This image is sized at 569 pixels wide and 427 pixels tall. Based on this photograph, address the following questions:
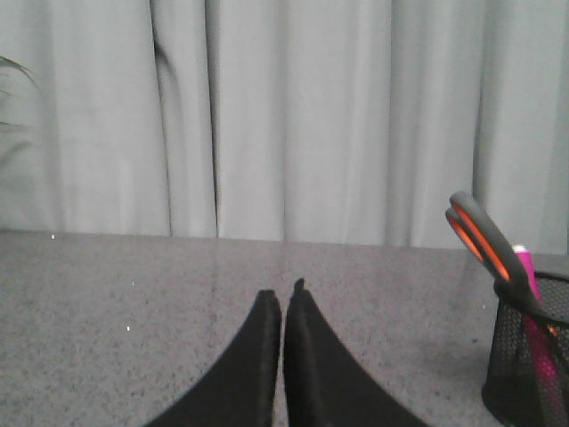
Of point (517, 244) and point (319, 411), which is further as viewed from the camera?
point (517, 244)

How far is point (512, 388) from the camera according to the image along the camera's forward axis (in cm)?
31.8

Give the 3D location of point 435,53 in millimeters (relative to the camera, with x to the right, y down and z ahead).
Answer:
(211, -222, 606)

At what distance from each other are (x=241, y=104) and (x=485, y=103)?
36.7 cm

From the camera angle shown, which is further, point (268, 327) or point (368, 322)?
point (368, 322)

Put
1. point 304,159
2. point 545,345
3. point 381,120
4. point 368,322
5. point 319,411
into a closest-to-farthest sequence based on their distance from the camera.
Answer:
1. point 319,411
2. point 545,345
3. point 368,322
4. point 381,120
5. point 304,159

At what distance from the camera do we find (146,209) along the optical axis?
66.7cm

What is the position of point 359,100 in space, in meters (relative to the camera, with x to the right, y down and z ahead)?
(0.105, -0.159, 0.611)

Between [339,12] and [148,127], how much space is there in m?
0.316

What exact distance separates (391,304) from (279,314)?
42.4cm

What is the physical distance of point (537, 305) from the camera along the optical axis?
0.293 m

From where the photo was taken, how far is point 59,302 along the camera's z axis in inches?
18.43

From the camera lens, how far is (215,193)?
669 mm

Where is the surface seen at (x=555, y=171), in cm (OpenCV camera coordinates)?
(39.8, -6.2, 64.8)

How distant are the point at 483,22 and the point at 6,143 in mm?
702

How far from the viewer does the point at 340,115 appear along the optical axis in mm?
642

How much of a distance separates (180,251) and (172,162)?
140mm

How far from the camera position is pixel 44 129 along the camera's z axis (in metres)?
0.643

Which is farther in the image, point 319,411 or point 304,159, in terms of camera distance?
point 304,159

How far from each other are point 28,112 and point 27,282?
26.1cm

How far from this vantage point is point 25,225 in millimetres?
678

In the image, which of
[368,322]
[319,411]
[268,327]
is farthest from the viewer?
[368,322]

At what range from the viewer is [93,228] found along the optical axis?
0.685m
